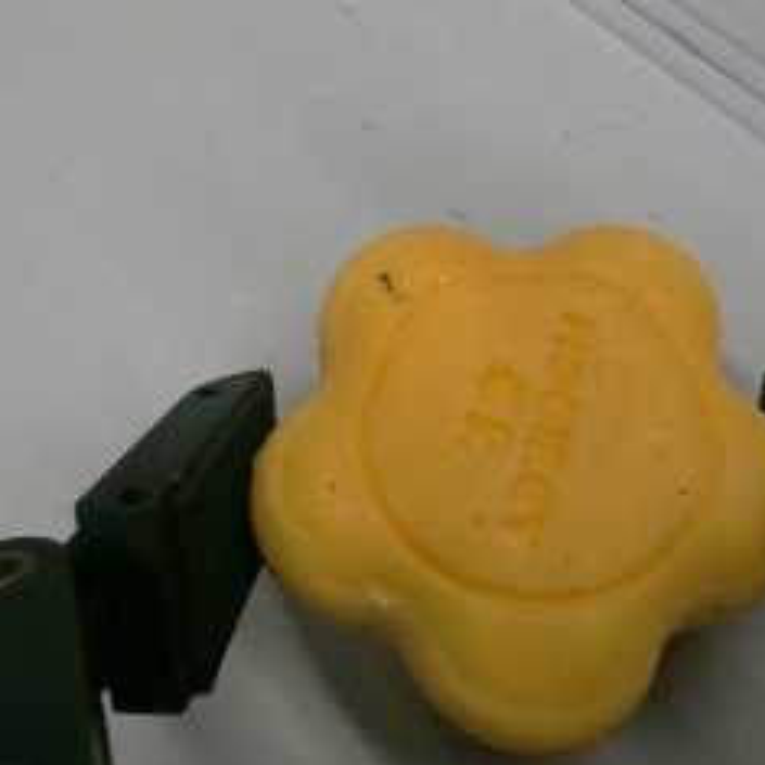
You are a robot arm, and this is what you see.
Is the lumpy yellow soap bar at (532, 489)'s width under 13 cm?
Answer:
yes
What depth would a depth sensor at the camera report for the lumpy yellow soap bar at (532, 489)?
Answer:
Looks like 7.5 cm.
